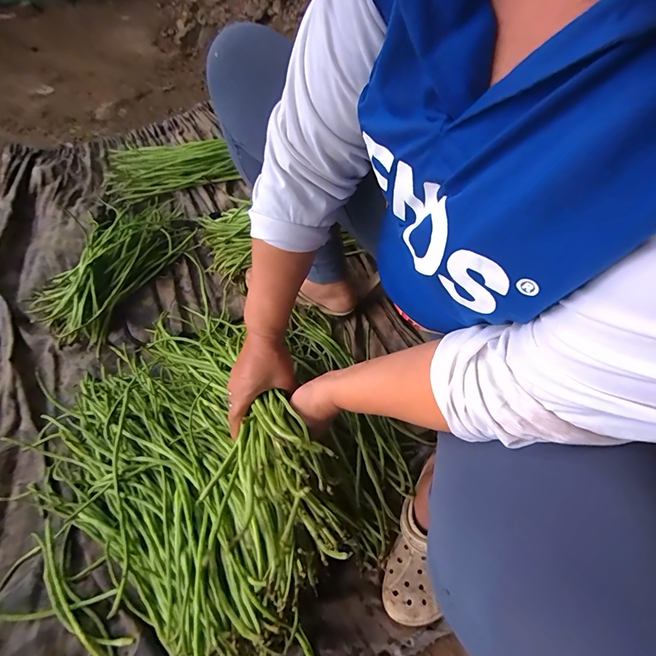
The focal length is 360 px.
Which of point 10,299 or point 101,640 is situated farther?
point 10,299

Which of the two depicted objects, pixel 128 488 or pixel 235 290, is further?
pixel 235 290

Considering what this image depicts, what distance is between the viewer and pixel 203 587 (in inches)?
18.69

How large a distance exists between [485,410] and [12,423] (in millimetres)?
831

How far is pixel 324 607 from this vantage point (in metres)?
0.52

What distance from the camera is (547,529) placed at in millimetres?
268

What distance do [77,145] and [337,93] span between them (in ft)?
3.71

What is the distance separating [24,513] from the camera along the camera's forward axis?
61.7 centimetres

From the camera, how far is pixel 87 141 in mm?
1085

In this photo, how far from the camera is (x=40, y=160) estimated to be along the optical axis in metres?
1.02

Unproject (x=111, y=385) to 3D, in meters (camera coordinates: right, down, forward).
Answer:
(-0.386, 0.102, 0.647)

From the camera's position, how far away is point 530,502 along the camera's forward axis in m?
0.29

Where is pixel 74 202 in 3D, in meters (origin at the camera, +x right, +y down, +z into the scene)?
(-0.666, -0.328, 0.951)

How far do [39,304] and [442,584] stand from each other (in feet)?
2.92

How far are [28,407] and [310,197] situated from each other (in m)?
0.68

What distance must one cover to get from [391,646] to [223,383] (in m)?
0.46

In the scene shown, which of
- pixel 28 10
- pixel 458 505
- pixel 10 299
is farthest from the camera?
pixel 28 10

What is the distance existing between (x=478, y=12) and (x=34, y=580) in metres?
0.86

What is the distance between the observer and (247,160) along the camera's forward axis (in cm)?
52.1

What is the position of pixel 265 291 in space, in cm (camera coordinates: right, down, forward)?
(-7.7, -4.5, 45.1)

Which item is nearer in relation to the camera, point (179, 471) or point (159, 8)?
point (179, 471)

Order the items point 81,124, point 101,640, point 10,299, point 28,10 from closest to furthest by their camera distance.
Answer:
1. point 101,640
2. point 10,299
3. point 81,124
4. point 28,10

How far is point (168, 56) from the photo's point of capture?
1347mm
